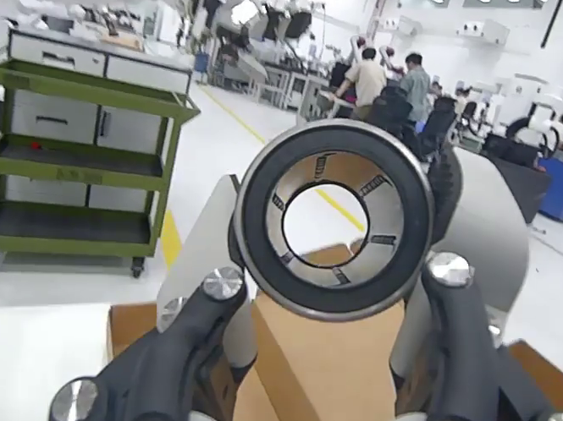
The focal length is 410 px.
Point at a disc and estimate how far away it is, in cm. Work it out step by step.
Position in the image: (390, 200)
Edge pixels: (317, 317), (350, 121)
Apparent span = sqrt((350 - 317)^2 + (317 - 121)^2) = 199 px
Physical span: about 5.1 cm
Distance from the camera = focal length * physical span / apparent span = 410 * 5.1 / 199 = 10.5 cm
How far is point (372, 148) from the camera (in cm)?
10.8
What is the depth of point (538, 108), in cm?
328.7
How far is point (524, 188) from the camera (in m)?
3.389
